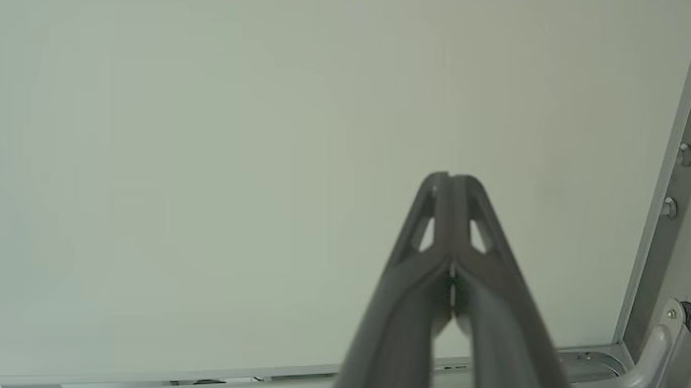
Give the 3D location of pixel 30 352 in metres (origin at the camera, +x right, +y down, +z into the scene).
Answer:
(-0.548, 0.276, 0.986)

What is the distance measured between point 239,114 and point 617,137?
1.783 feet

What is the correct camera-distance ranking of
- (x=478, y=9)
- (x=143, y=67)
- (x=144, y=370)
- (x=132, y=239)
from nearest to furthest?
(x=478, y=9) → (x=143, y=67) → (x=132, y=239) → (x=144, y=370)

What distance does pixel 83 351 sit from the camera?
0.978 meters

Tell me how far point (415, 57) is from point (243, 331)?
1.885 ft

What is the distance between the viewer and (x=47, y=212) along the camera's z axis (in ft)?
2.639

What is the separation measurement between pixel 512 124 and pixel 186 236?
52.4 centimetres

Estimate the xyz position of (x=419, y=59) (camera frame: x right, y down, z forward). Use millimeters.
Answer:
(98, -178, 637)

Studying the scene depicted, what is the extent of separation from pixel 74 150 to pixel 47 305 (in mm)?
319

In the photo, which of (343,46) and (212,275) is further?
(212,275)

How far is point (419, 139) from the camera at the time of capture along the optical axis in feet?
2.303

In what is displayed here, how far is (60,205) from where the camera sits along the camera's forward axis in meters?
0.797

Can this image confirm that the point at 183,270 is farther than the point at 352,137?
Yes

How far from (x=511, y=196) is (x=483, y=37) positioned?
0.260 metres

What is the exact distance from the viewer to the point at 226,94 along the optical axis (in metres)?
0.686

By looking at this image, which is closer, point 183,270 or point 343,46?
point 343,46

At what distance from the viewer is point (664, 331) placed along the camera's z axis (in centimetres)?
70.9

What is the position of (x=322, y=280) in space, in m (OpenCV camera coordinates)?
(-0.035, 0.143, 0.854)

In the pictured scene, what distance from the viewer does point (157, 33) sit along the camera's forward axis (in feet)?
2.126

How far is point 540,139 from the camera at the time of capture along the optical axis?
2.244 ft

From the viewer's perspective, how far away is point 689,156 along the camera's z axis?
72.8 centimetres

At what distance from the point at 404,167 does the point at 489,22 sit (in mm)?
243

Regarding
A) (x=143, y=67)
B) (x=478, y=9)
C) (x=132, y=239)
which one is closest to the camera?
(x=478, y=9)
